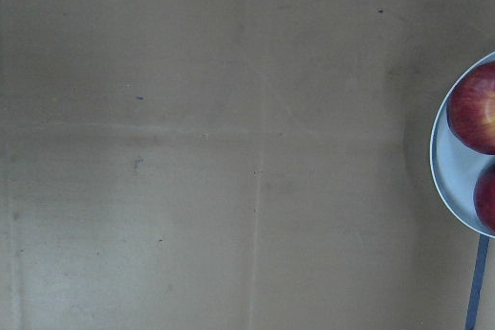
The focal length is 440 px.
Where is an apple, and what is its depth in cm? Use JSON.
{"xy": [487, 106], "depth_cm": 35.7}
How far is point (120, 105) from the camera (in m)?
0.43
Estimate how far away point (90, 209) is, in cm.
44.8
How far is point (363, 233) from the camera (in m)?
0.45
